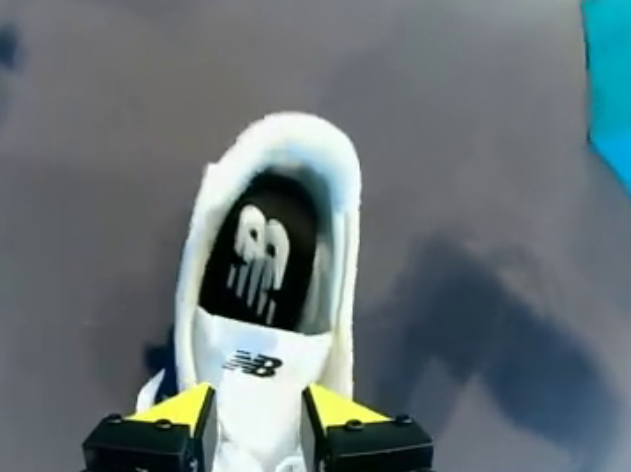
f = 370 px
Prompt: Okay, the point at column 89, row 57 versus the point at column 460, row 435: which one's closer to the camera?
Response: point at column 89, row 57

Prompt: Okay, the raised tongue seen at column 252, row 363 versus the dark insole seen at column 263, row 250: which one's closer to the camera?
Response: raised tongue

Prompt: Okay, the point at column 467, row 9 versus the point at column 30, row 303: which one's closer to the camera?
Response: point at column 30, row 303

Prompt: Depth reading at the point at column 4, row 458 in cm?
Response: 17.5

